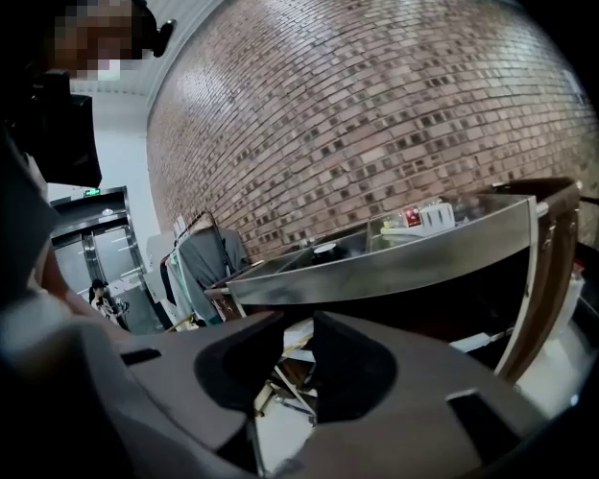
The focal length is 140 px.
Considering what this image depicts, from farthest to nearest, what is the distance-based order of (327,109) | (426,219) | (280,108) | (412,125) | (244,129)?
(244,129) > (280,108) > (327,109) > (412,125) > (426,219)

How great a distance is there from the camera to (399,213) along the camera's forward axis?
1.627 feet

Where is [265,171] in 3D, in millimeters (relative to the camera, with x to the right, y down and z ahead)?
(-206, -414, 819)

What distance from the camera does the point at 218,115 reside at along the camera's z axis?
871 millimetres

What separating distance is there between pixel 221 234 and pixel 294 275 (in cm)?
86.5

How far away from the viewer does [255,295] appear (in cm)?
36.2

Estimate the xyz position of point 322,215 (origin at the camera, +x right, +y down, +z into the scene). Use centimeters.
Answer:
(11.7, -12.5, 74.2)

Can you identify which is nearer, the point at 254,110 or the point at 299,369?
the point at 299,369

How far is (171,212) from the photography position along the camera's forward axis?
5.514 feet

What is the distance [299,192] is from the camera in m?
0.764

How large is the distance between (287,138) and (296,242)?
0.594 meters

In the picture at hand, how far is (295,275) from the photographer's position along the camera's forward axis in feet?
0.943

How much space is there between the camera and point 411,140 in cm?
46.6

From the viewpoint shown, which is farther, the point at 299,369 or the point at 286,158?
the point at 286,158

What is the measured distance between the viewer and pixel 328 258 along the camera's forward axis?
0.398 metres

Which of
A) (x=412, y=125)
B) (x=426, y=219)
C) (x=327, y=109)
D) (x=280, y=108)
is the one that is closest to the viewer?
(x=426, y=219)

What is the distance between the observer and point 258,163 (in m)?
0.825

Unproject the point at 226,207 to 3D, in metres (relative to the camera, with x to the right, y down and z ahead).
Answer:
(-0.582, -0.251, 1.063)

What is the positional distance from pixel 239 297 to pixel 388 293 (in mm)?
386

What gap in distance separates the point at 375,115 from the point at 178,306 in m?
1.921

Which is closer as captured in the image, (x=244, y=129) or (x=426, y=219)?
(x=426, y=219)

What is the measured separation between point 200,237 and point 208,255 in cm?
13.2

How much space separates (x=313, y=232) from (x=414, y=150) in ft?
2.077
